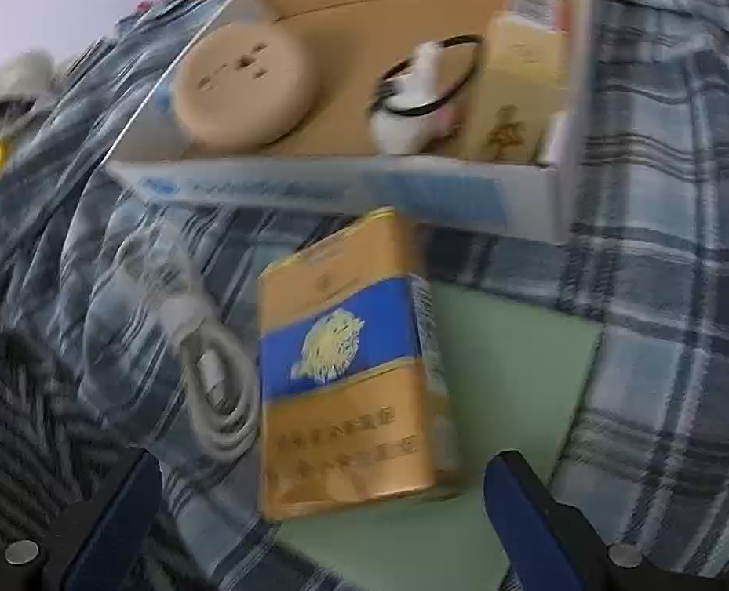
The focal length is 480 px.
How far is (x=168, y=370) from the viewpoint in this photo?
0.200 meters

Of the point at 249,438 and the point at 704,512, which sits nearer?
the point at 704,512

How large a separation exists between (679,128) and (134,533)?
0.213m

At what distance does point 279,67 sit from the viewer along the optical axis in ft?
0.765

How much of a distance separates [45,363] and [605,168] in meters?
0.290

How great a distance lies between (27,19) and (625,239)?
2.962 meters

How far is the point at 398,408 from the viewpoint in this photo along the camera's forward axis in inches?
4.56

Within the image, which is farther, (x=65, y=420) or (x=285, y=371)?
(x=65, y=420)

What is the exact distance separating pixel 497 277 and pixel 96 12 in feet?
10.176

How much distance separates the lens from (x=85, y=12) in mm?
2126

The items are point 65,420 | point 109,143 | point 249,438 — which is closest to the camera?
point 249,438

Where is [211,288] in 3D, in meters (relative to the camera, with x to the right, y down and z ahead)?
(-0.069, -0.003, 0.212)

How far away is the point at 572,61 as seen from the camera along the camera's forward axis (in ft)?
0.425

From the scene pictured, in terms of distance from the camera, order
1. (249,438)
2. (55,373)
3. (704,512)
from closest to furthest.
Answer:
(704,512) → (249,438) → (55,373)

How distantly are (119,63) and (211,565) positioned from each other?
1.472 ft

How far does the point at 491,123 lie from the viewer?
0.139 m

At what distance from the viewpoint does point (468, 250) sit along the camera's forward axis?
16.5 centimetres

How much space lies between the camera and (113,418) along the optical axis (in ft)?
0.628

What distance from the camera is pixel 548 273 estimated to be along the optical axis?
0.485ft

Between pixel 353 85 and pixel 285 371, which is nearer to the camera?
pixel 285 371

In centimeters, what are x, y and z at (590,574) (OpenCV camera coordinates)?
(3.9, 4.6, 6.4)

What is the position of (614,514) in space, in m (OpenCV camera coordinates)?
(0.067, 0.056, 0.105)

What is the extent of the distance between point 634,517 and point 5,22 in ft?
9.754
